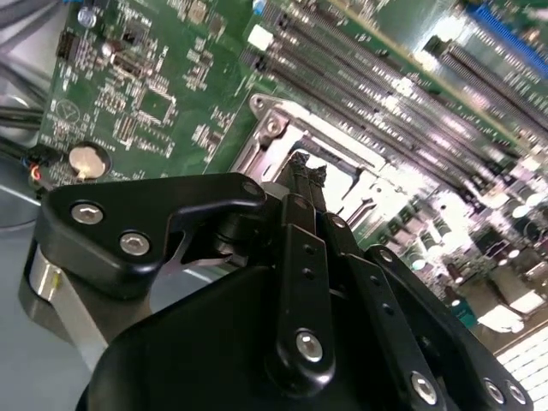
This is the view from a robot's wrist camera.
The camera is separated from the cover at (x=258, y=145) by 18.1cm.
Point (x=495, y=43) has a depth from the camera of 15.5cm.
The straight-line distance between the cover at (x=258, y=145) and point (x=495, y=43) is 12.2cm.
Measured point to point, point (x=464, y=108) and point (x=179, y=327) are 17.3cm apart.
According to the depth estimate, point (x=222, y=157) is 19.1cm from the camera.
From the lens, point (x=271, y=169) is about 18.7cm away.
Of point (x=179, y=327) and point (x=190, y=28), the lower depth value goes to point (x=179, y=327).
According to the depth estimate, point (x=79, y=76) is 17.0cm from the camera.
